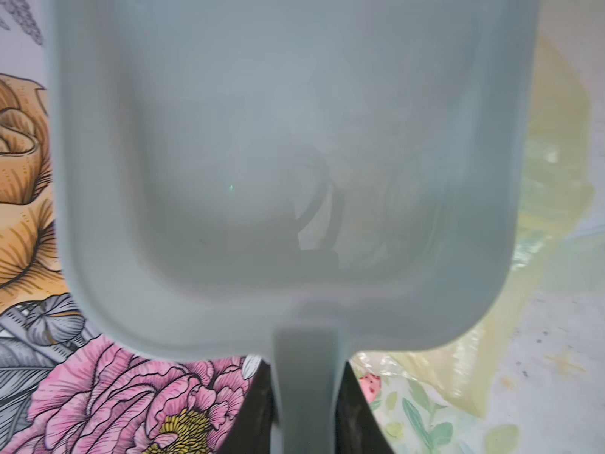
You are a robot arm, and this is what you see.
Prompt: camera distance: the spot at (22, 149) less than the spot at (120, 423)? Return a boolean.
Response: true

Prompt: What is the depth value of the spot at (45, 193)? (in centimetres)
Response: roughly 26.8 centimetres

Prompt: Depth to the spot at (159, 420), please. (in centimetres)
Response: roughly 34.7 centimetres

